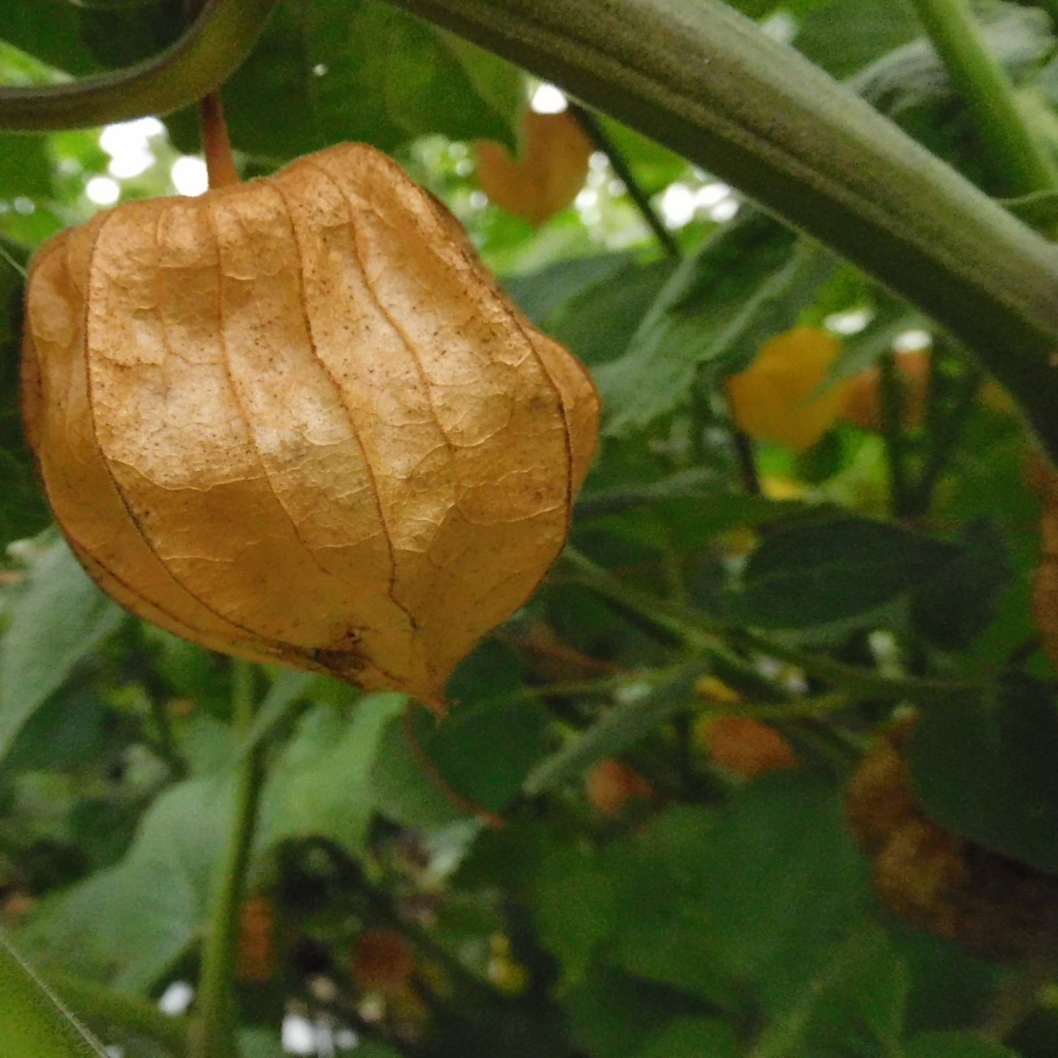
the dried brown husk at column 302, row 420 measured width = 3.4 cm
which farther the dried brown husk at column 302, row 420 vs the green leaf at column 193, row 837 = the green leaf
